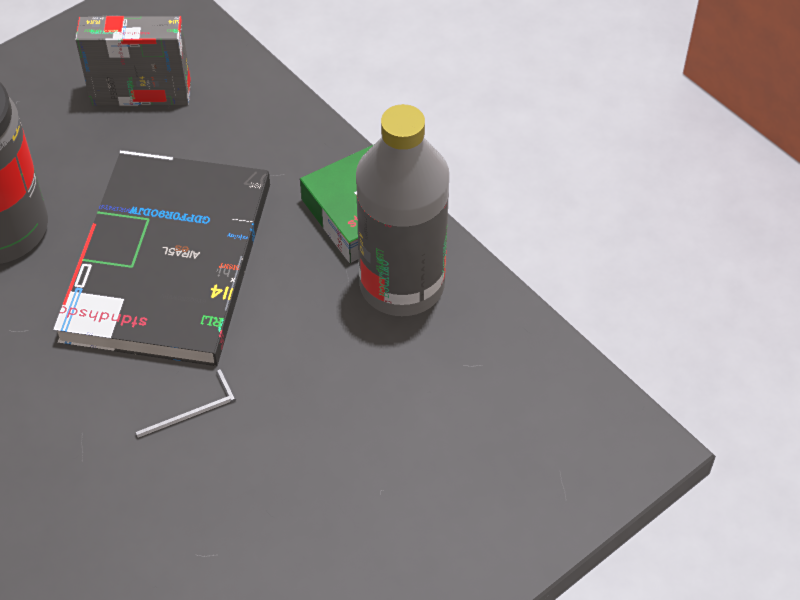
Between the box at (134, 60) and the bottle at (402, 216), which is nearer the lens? The bottle
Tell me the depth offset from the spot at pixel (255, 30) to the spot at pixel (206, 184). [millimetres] -1122 millimeters
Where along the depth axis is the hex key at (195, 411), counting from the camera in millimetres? 1093 millimeters
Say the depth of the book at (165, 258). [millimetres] 1159 millimeters
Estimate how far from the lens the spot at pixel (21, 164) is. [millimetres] 1118 millimeters
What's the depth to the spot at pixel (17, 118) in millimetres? 1103 millimeters
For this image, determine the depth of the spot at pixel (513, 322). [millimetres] 1146 millimeters
